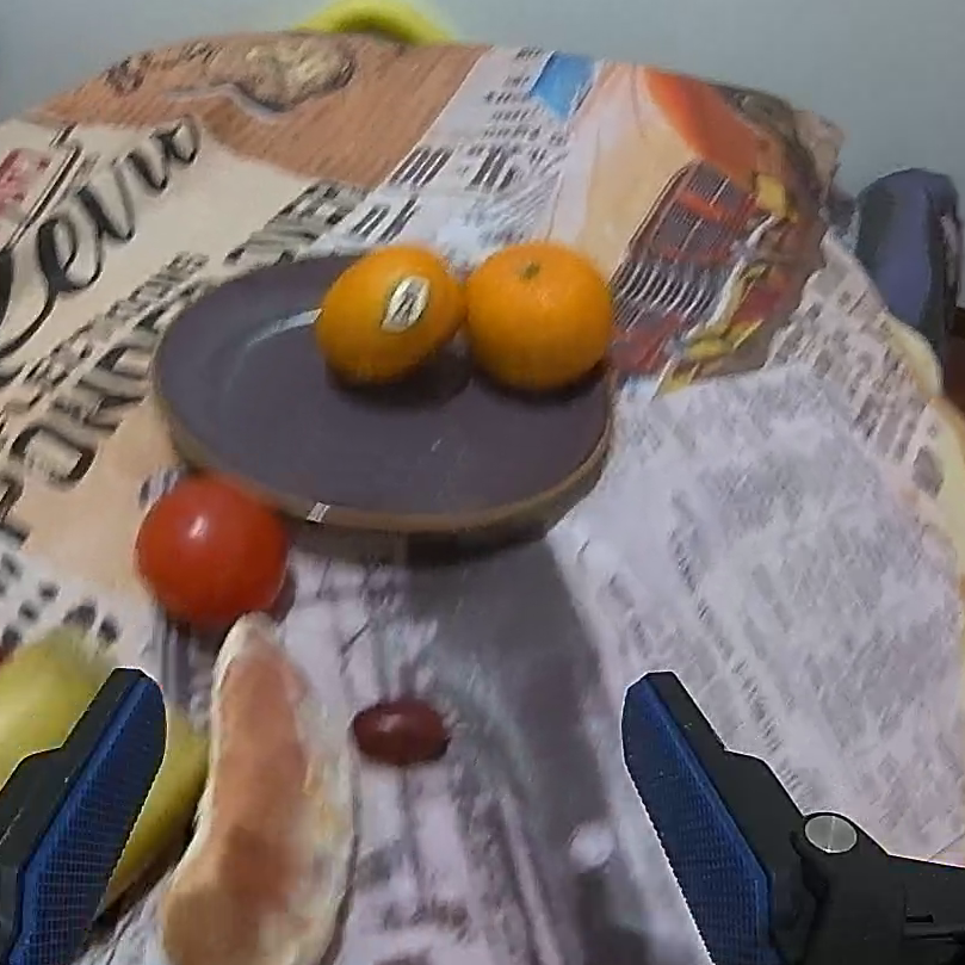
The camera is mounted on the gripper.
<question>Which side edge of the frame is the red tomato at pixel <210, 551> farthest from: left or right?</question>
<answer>right</answer>
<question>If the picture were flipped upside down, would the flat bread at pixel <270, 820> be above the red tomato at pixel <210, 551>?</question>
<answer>yes</answer>
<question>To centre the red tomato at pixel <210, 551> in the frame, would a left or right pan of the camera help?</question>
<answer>left</answer>
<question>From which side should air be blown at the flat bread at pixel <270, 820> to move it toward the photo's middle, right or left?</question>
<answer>left</answer>
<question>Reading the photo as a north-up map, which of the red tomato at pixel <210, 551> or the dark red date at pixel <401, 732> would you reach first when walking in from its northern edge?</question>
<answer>the red tomato</answer>
